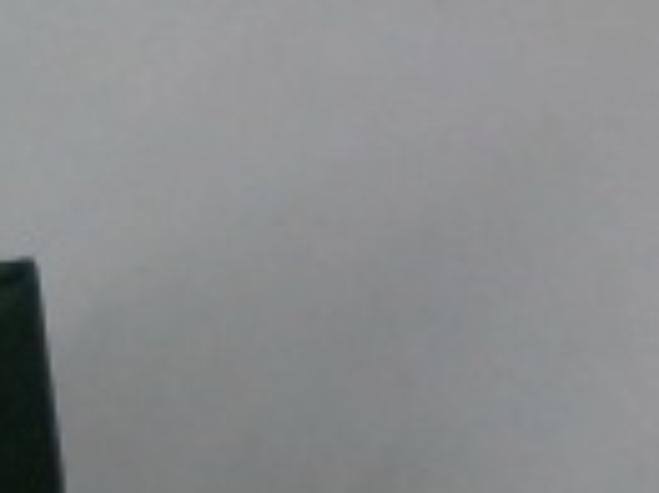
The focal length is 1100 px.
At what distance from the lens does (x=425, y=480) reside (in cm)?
13.7

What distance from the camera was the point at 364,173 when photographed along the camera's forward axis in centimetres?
16.4

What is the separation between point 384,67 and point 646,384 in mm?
67

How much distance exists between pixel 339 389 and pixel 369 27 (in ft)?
0.22

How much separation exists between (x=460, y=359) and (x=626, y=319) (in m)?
0.02

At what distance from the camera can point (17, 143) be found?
0.555 feet

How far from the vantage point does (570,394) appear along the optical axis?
143 millimetres

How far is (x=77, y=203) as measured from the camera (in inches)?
6.40

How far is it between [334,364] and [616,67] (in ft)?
0.23

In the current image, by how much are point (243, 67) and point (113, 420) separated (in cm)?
6.2

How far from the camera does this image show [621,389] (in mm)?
143

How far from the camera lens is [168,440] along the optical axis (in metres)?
0.14

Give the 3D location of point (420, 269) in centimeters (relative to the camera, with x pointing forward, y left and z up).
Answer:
(15.4, -1.3, -0.3)

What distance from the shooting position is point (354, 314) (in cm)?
15.1

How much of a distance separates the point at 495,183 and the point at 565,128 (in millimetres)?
16

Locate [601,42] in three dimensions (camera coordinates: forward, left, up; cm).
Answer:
(17.9, -4.6, 3.4)

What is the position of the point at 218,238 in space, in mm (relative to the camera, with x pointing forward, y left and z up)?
(158, 15, 1)

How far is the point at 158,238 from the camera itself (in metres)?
0.16
